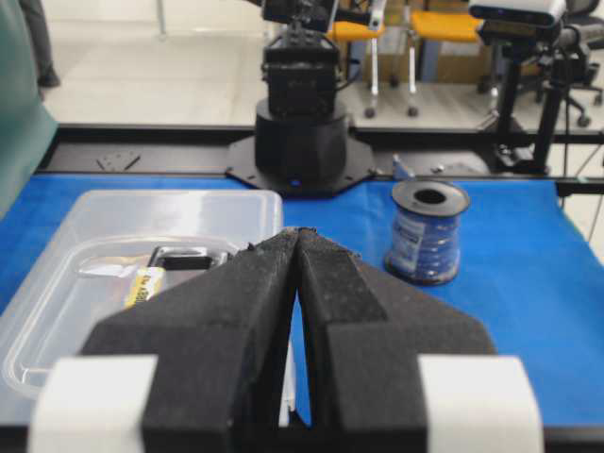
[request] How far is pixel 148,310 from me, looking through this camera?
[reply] Roughly 7.1cm.
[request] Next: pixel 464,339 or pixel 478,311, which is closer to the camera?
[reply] It's pixel 464,339.
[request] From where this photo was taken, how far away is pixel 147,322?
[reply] Roughly 6.6cm.
